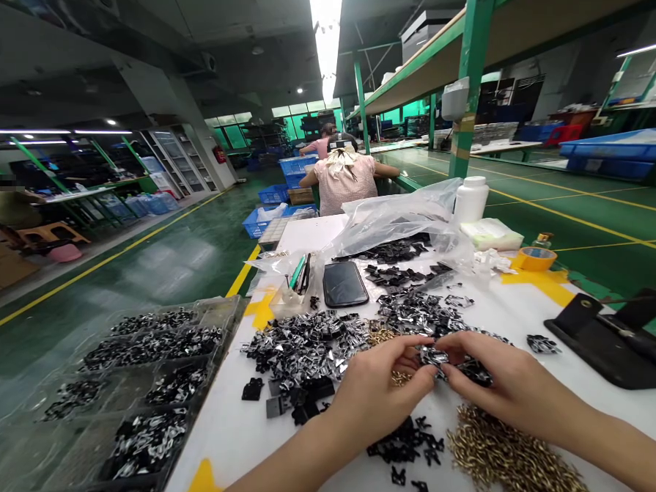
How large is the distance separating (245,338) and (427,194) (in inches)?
25.80

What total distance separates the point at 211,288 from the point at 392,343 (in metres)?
1.797

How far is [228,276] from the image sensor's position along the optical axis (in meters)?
1.825

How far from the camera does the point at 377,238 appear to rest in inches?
17.81

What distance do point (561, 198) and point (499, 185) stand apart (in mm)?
283

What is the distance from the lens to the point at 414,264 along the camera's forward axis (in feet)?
1.754

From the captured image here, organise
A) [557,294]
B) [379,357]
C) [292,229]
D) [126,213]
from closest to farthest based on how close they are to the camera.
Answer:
1. [379,357]
2. [557,294]
3. [292,229]
4. [126,213]

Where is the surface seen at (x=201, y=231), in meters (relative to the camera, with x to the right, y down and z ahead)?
(-1.628, -0.250, 3.006)

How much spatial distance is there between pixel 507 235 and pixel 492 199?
0.443 m

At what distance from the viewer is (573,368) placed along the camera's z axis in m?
0.280

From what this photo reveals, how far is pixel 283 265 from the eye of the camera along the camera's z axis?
24.72 inches

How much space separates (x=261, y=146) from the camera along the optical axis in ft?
23.607

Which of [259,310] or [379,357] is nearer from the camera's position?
[379,357]

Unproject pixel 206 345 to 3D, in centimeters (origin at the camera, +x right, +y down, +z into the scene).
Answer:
(-27.6, 29.8, 53.3)

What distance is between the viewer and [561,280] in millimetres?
425

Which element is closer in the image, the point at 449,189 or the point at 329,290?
the point at 329,290

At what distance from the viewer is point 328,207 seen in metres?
1.353

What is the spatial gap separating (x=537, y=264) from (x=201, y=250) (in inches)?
106.51

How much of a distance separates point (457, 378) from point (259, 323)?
32.1 centimetres

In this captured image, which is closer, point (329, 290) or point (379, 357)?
point (379, 357)

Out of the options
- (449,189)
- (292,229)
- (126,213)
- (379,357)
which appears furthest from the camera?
(126,213)

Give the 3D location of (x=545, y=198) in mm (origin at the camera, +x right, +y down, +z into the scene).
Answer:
(762, -221, 805)

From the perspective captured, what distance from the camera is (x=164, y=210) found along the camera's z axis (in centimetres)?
418.2
